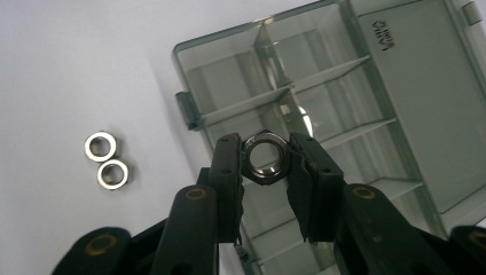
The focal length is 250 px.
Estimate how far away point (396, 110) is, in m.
0.18
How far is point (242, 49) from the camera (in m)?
0.21
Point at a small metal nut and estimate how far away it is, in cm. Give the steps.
Location: (99, 136)
Endpoints: (100, 132), (100, 162)
Span in pixels = 162 − 132 = 30 px
True span ≈ 2.1 cm
Distance = focal length × true span / span in pixels = 250 × 2.1 / 30 = 17.5 cm
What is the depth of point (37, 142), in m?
0.18
